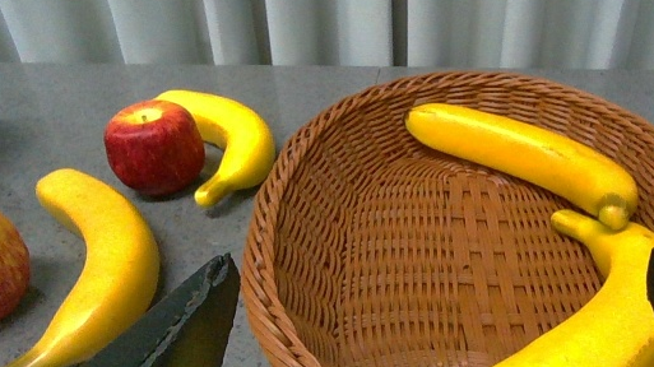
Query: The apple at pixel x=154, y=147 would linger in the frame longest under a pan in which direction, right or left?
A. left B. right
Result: A.
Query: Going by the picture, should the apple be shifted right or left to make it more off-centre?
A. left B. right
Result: A.
